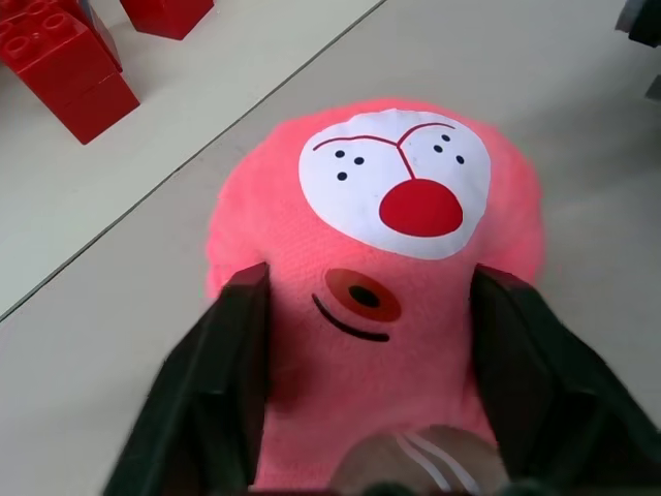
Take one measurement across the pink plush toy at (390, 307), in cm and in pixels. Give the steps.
Real span ~ 7.8 cm
Edge pixels: (342, 108), (420, 427)
Span in the image = sqrt((420 - 342)**2 + (427 - 108)**2) = 328 px
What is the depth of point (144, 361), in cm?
11.8
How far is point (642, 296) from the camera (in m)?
0.10
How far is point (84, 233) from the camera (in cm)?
14.6
